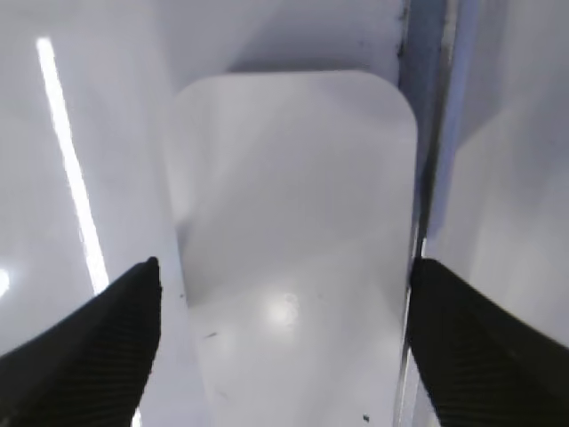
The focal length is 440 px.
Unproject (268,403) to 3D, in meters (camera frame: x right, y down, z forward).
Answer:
(-0.006, 0.064, 0.135)

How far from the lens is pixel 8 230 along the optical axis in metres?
0.165

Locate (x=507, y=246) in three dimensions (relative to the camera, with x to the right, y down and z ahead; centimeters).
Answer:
(7.7, 1.7, 15.4)

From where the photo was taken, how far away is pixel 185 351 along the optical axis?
0.612ft

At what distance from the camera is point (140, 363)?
0.097m

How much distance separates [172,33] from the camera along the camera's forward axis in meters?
0.124

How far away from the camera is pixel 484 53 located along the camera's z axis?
126mm

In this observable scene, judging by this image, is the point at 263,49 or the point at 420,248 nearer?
the point at 263,49

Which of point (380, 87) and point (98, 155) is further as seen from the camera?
point (98, 155)

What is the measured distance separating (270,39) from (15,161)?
0.098 meters

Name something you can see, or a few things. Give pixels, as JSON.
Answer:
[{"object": "eraser", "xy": [293, 223]}]

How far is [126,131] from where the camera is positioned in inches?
5.51

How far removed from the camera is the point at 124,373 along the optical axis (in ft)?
0.292

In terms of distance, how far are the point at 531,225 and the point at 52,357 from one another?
0.145 meters

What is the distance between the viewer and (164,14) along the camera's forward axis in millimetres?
122

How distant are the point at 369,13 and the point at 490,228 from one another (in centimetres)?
8.4

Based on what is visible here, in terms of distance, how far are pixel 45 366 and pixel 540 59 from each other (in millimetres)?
141

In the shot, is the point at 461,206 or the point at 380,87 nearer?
the point at 380,87
